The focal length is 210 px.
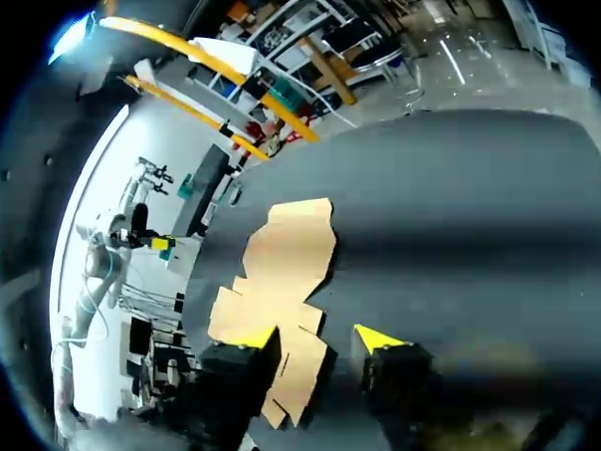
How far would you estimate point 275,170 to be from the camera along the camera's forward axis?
61.6cm

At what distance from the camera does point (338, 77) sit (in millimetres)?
1863

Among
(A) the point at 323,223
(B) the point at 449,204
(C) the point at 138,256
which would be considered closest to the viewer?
(B) the point at 449,204

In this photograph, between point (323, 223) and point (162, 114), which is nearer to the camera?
point (323, 223)

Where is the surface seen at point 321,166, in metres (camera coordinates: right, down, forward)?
(0.046, -0.130, 0.445)

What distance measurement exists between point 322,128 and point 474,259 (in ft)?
7.580

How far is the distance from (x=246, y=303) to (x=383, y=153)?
0.404m

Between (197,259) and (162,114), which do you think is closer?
(197,259)

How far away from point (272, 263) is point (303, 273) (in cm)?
9.7

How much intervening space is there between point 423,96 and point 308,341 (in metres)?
2.022

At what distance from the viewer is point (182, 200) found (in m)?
2.800

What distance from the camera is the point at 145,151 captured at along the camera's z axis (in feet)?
7.844

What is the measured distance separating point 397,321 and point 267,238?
32.8 centimetres

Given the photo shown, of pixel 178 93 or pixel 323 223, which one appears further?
pixel 178 93

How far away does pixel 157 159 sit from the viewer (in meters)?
2.526

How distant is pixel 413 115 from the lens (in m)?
0.321

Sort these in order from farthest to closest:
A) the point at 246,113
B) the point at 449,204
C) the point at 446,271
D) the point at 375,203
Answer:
1. the point at 246,113
2. the point at 375,203
3. the point at 449,204
4. the point at 446,271

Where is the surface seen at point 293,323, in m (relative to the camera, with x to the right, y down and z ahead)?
(-0.013, 0.153, 0.303)

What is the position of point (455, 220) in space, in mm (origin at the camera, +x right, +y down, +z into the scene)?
(184, -11, 200)

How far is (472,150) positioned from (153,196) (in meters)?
3.345

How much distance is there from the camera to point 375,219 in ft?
0.938

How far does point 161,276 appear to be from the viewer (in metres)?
2.521

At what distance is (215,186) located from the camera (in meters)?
1.414
